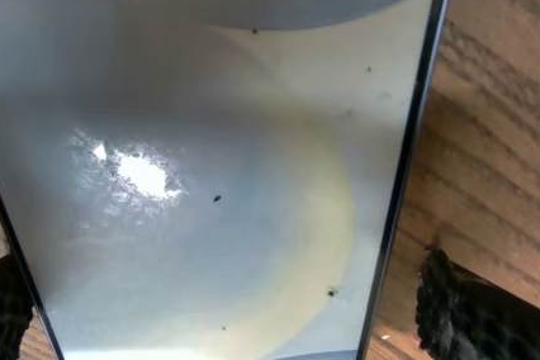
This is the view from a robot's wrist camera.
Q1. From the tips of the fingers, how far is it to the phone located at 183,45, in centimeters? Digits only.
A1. 5.8

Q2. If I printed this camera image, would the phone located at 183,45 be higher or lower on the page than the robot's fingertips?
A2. higher

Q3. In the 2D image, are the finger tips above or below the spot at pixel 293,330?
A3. above

